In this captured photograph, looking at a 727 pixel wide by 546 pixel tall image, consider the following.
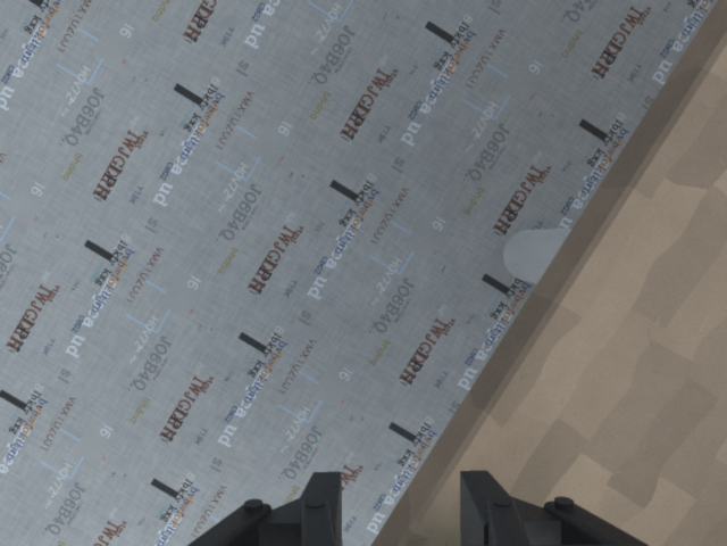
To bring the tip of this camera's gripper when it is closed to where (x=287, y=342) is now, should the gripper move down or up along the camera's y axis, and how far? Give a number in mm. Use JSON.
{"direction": "down", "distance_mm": 55}

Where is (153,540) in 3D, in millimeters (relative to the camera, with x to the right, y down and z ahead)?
(-384, 490, 967)

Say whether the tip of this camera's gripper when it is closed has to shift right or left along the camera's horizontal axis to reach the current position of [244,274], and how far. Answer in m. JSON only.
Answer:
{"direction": "left", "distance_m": 0.221}

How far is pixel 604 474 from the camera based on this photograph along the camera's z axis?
0.20 metres

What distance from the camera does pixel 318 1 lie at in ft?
2.95

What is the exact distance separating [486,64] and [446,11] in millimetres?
111

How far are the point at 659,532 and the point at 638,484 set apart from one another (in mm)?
21

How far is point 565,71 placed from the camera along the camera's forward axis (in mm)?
908

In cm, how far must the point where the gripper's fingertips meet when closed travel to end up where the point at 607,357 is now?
9.7

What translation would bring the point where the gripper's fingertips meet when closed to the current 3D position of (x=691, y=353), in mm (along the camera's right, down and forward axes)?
(111, -40, 41)

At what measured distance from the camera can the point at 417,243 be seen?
3.048 ft

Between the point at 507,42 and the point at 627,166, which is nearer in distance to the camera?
the point at 627,166

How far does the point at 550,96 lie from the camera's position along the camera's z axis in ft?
2.99

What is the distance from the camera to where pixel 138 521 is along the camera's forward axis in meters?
0.96

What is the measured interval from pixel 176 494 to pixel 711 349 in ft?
3.19

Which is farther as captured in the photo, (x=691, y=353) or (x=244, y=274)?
(x=244, y=274)

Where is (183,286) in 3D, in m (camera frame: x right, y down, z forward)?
(-0.318, 0.023, 0.933)

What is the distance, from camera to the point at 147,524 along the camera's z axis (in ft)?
3.17

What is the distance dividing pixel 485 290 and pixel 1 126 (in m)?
0.89

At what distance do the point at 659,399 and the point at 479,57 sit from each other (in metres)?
0.83

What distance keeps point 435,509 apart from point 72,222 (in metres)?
0.92

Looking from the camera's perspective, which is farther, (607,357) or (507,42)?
(507,42)

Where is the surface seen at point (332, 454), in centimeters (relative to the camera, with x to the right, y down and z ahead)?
(-5.7, 32.8, 95.6)

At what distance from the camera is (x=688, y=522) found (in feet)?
0.66

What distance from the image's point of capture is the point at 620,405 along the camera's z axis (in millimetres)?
197
